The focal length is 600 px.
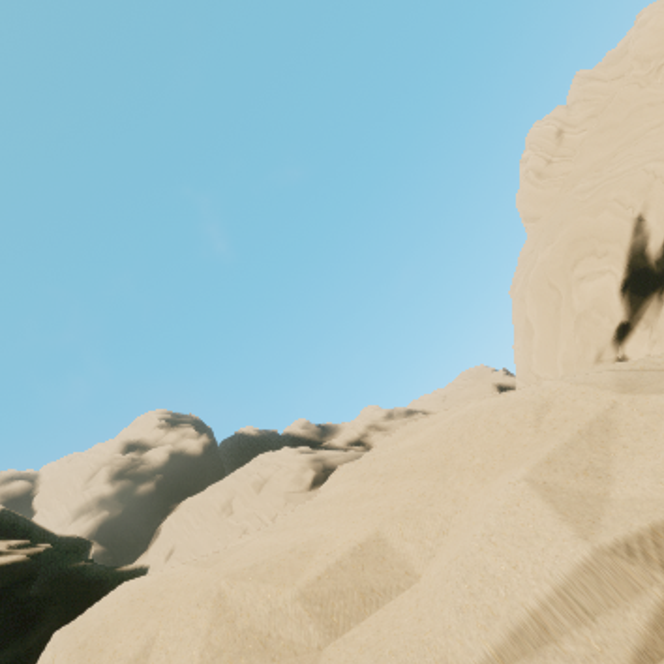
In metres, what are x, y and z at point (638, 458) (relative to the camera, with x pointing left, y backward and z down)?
(-0.93, -1.77, 0.39)

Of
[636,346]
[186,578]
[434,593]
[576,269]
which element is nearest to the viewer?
[434,593]

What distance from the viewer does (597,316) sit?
32665 millimetres

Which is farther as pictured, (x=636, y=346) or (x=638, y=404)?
(x=636, y=346)

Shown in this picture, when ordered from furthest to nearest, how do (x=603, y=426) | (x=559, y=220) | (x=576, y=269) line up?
(x=559, y=220) > (x=576, y=269) > (x=603, y=426)

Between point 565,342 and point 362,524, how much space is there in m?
35.6

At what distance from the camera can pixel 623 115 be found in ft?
141

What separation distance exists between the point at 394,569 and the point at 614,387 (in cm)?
104

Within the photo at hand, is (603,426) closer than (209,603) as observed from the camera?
Yes

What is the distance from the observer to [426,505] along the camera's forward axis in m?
2.19

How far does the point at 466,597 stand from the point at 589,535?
0.37 meters

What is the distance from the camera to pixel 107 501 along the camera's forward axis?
7515cm

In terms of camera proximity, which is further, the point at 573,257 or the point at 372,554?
the point at 573,257

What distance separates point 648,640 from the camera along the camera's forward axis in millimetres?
1386

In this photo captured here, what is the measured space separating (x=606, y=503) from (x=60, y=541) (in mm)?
20379

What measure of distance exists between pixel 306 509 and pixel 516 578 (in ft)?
5.24

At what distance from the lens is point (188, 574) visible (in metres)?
2.64

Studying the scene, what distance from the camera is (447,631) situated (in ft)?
5.18

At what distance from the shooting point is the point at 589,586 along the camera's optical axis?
1.49m

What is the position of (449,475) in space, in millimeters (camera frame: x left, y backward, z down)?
(-463, -2327, 568)

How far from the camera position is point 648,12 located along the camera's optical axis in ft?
144

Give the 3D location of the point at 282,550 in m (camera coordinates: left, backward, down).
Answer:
(0.19, -2.35, 0.87)

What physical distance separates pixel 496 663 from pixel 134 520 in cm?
8165
